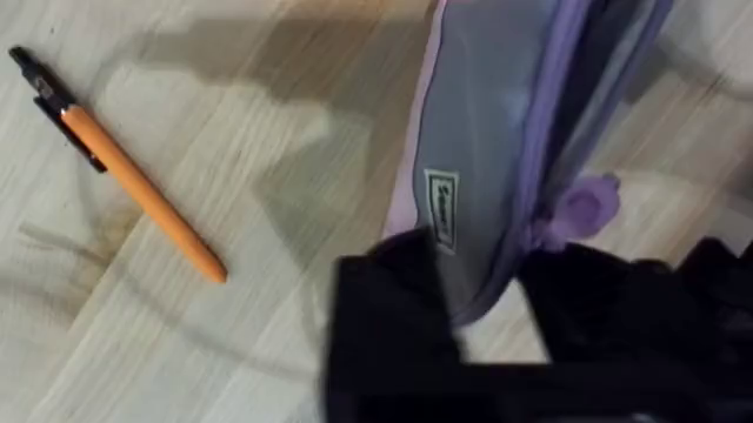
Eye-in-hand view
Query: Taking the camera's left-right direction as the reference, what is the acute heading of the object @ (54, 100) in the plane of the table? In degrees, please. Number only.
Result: 55
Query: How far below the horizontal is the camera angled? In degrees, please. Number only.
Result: 73
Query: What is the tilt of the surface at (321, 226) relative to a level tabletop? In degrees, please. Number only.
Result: 0
